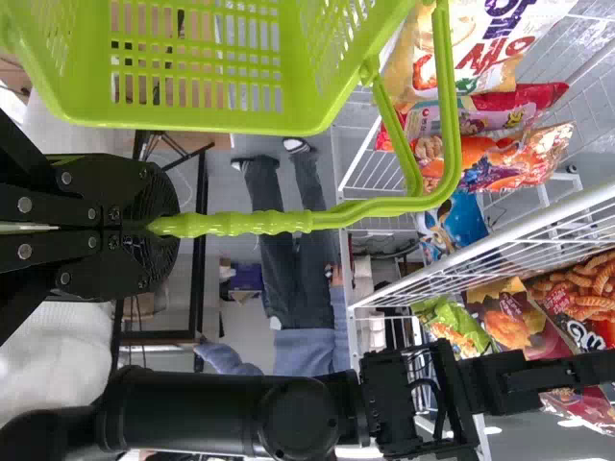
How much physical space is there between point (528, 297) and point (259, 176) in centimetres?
145.2

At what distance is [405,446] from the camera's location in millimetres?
348

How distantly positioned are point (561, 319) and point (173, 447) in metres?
0.542

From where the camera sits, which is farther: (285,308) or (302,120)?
(285,308)

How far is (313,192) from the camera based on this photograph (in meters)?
1.776

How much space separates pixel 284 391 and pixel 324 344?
123.7 centimetres

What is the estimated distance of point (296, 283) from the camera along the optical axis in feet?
5.288

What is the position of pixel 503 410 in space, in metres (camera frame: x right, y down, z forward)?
(0.181, 0.170, 0.344)

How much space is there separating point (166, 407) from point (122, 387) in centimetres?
4.9

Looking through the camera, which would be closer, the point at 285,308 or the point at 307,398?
the point at 307,398

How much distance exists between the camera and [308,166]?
1.810m

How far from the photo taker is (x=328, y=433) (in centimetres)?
32.7

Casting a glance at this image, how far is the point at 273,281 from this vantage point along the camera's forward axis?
5.303ft

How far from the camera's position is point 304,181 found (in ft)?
6.006

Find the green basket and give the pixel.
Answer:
[202,119]

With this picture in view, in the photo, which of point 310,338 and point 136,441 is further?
point 310,338

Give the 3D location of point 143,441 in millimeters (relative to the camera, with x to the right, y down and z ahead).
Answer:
(-148, 194, 338)

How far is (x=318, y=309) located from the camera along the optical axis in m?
1.566
